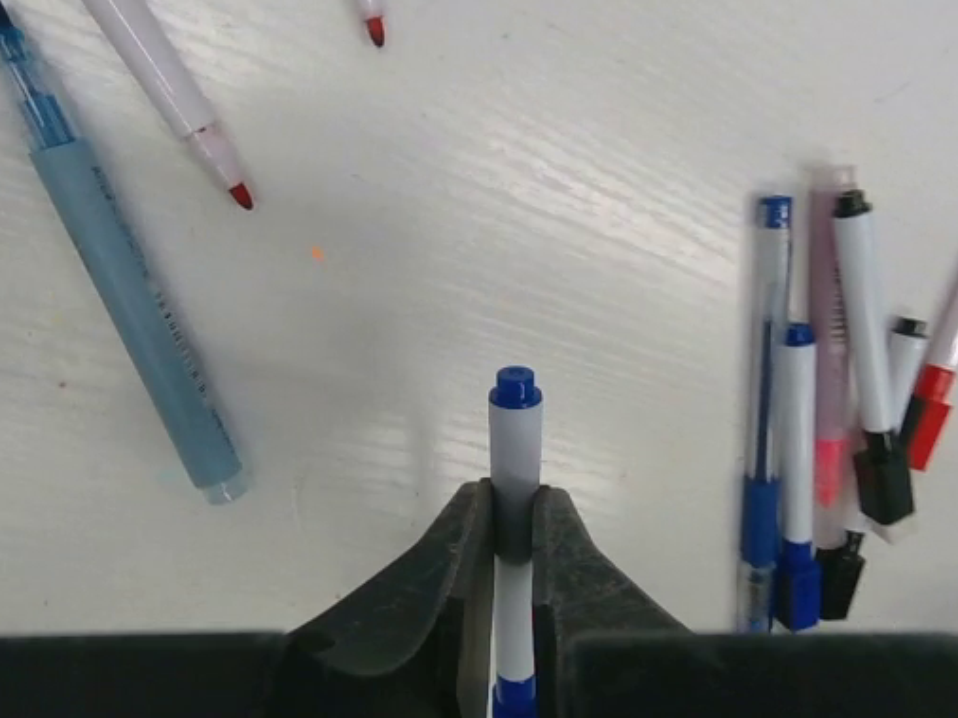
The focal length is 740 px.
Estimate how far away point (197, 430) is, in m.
0.165
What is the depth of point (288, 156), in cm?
15.9
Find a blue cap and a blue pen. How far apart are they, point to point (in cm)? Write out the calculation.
Blue cap: at (515, 391), depth: about 13.6 cm
Blue pen: at (67, 163), depth: about 14.1 cm
Difference across the image: about 9.7 cm
Depth difference = 14.1 - 13.6 = 0.5 cm
Distance = sqrt(difference across the image^2 + depth difference^2) = sqrt(9.7^2 + 0.5^2) = 9.7 cm
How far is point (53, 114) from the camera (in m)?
0.140
